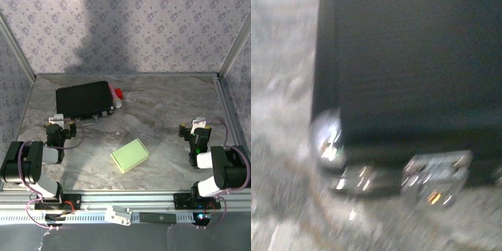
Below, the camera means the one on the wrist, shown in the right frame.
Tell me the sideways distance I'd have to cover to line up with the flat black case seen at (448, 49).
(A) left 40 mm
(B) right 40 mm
(B) right 40 mm

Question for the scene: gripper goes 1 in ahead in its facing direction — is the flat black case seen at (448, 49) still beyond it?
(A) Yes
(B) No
(A) Yes

